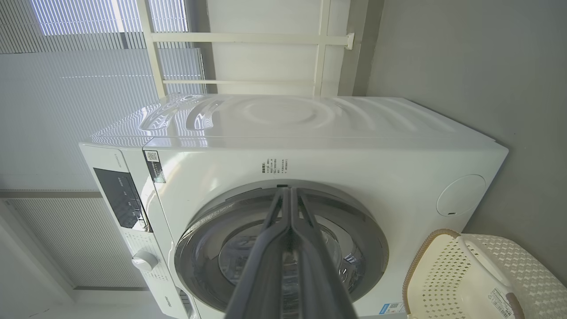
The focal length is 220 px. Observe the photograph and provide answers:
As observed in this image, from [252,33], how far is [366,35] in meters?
0.454

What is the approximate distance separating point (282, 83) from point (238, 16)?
0.314 metres

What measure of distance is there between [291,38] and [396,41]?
413 millimetres

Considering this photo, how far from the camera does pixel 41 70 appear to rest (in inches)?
39.06

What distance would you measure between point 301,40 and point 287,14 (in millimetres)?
111

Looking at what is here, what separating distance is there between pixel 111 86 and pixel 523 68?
144.5 centimetres

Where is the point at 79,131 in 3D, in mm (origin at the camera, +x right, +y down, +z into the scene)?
(-1109, -140, 1150)

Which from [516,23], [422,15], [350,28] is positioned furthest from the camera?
[350,28]

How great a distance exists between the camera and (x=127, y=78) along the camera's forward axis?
103.2 centimetres

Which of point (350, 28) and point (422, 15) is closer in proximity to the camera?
point (422, 15)

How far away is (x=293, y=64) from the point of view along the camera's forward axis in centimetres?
97.4

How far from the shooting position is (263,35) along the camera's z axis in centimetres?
90.0

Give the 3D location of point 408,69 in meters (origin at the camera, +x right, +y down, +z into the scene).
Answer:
(0.379, -0.266, 0.652)

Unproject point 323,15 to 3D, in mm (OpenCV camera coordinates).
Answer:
(163, -570, 869)

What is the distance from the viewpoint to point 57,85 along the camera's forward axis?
103.8 centimetres

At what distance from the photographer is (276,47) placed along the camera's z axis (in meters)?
0.939

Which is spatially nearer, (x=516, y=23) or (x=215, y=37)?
(x=516, y=23)

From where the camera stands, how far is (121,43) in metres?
0.967

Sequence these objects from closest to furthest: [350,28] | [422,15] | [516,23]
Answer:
1. [516,23]
2. [422,15]
3. [350,28]

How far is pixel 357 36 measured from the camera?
837 millimetres

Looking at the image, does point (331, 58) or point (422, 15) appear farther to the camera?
point (331, 58)

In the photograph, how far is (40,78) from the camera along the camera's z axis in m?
1.007

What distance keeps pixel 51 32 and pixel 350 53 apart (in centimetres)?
135.6
